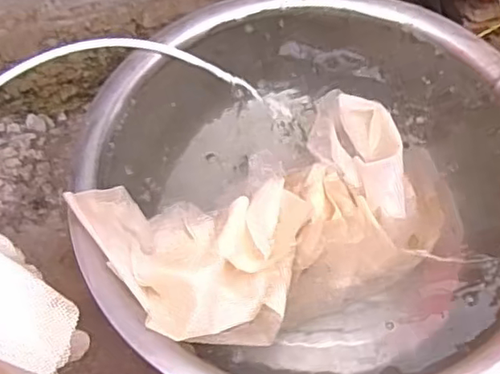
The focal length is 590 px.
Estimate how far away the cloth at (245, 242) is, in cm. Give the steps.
Endpoints: (106, 263), (404, 148)
Actual span ≈ 37.4 cm
Span in pixels = sqrt((404 - 106)^2 + (263 - 148)^2) = 319 px
Distance from the camera = focal length * actual span / span in pixels = 590 * 37.4 / 319 = 69.2 cm
